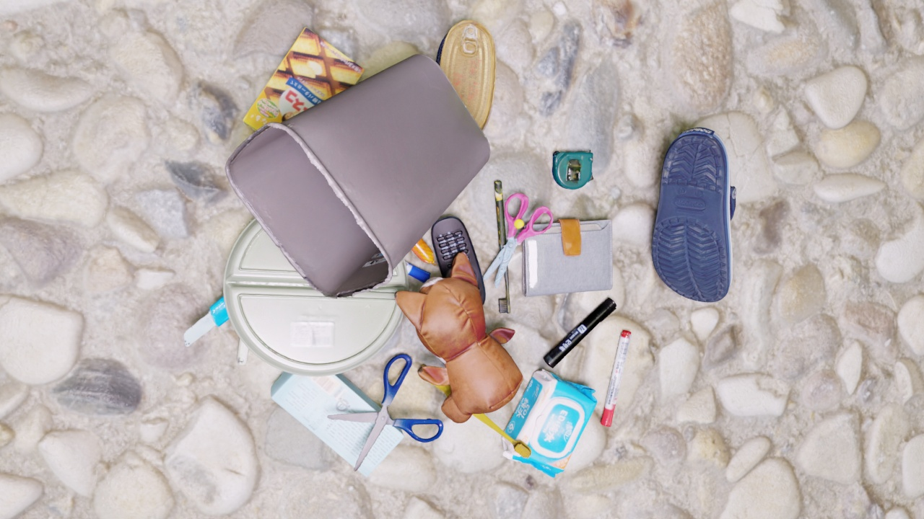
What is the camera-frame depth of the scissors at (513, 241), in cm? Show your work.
Edges: (547, 207), (483, 279)
Actual size across the line of sight ~ 13.0 cm
Apparent size = sqrt((547 - 483)**2 + (279 - 207)**2) = 96 px
Focal length ~ 660 px
Distance from the camera = focal length * actual size / apparent size = 660 * 13.0 / 96 = 89.4 cm
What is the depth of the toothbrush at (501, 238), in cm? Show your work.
Edges: (499, 180), (504, 313)
Actual size across the line of sight ~ 18.4 cm
Apparent size = sqrt((504 - 499)**2 + (313 - 180)**2) = 133 px
Distance from the camera = focal length * actual size / apparent size = 660 * 18.4 / 133 = 91.3 cm
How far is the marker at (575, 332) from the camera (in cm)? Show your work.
Edges: (546, 363), (613, 300)
Actual size across the line of sight ~ 13.3 cm
Apparent size = sqrt((613 - 546)**2 + (363 - 300)**2) = 92 px
Distance from the camera = focal length * actual size / apparent size = 660 * 13.3 / 92 = 95.4 cm
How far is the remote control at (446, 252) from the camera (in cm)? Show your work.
Edges: (454, 216), (481, 302)
Actual size across the line of sight ~ 12.1 cm
Apparent size = sqrt((481 - 454)**2 + (302 - 216)**2) = 90 px
Distance from the camera = focal length * actual size / apparent size = 660 * 12.1 / 90 = 88.7 cm
